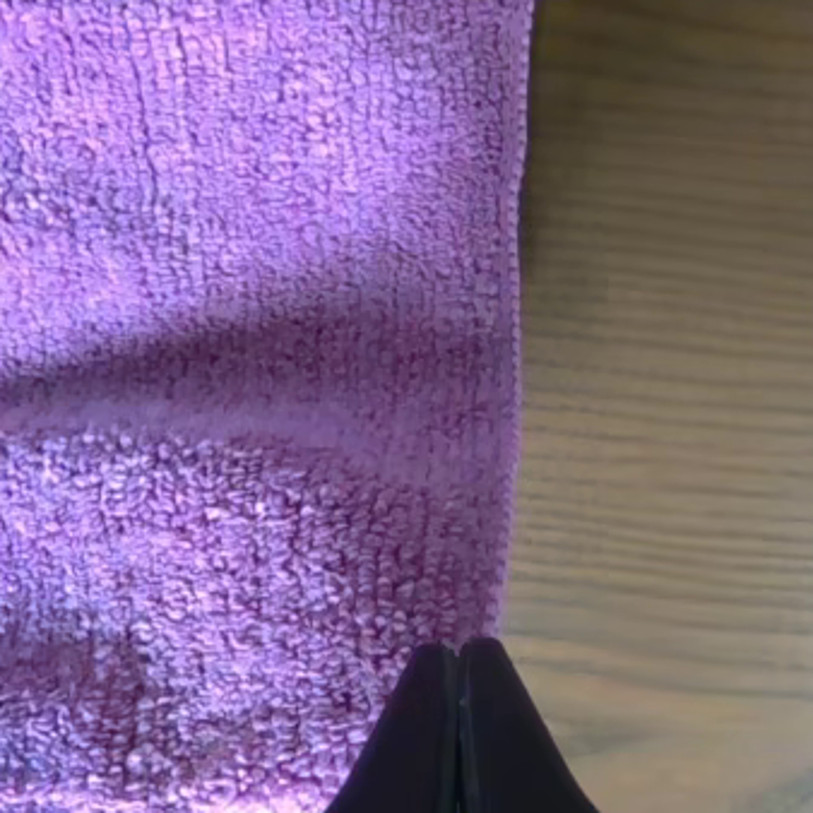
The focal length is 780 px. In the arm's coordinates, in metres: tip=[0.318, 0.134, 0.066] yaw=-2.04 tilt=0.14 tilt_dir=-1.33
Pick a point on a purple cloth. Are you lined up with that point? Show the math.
Purple cloth: at (104, 273)
Going straight down, the gripper lands at: (417, 502)
Error right in the picture: about -0.056 m
Error up in the picture: about 0.041 m
Picture right, in the arm's axes = (cos(yaw), sin(yaw)) = (cos(-2.04), sin(-2.04)) = (-0.452, -0.892)
Picture up, in the arm's axes = (-sin(yaw), cos(yaw)) = (0.892, -0.452)
Move = error right * picture right + error up * picture up = -0.056 * (-0.452, -0.892) + 0.041 * (0.892, -0.452) = (0.062, 0.031) m
Goal = tip + move = (0.318, 0.134) + (0.062, 0.031) = (0.380, 0.165) m
Length of the move = sqrt(0.062^2 + 0.031^2) = 0.069 m
Lined up (within 0.02 m)? 0.069 >= 0.02, so no
